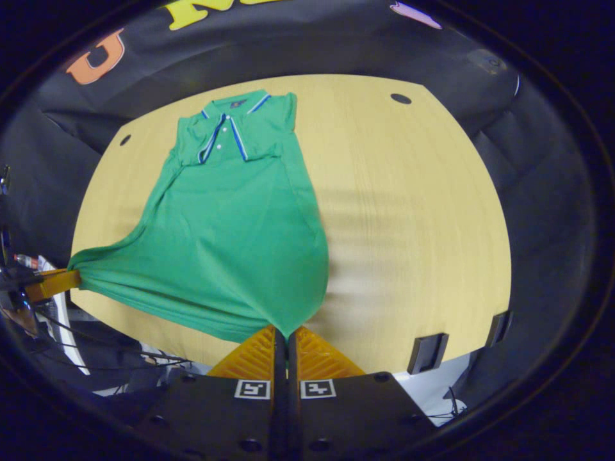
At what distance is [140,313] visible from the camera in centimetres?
25.5

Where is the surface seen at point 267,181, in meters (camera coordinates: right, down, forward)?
(-0.062, -0.089, 0.312)

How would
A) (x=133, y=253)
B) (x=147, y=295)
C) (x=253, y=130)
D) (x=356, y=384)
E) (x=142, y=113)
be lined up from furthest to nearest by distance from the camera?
(x=142, y=113), (x=253, y=130), (x=133, y=253), (x=147, y=295), (x=356, y=384)

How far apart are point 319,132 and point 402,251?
280mm

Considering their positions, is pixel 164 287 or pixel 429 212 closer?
pixel 164 287

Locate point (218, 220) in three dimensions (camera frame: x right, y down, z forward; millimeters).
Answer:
(-134, -18, 290)

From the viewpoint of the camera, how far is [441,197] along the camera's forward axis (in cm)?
29.8

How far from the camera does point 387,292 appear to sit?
10.06 inches

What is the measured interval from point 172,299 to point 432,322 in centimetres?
38.9

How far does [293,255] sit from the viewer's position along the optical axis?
0.874 ft

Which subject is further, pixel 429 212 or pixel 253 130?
pixel 253 130

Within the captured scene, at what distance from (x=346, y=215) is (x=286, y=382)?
10.18 inches

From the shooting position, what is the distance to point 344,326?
9.66 inches

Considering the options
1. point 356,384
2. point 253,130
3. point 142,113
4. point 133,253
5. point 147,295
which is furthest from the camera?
point 142,113

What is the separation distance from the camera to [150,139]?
38.7 cm

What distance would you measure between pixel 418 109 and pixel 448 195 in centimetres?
28.2

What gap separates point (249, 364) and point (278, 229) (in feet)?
0.71

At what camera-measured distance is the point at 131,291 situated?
0.23 meters

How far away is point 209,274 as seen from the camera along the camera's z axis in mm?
257

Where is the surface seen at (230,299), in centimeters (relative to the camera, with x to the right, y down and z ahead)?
(-10.0, 10.4, 24.4)

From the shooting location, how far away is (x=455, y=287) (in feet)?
0.82

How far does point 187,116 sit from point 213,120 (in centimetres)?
14.1

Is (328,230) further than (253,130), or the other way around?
(253,130)
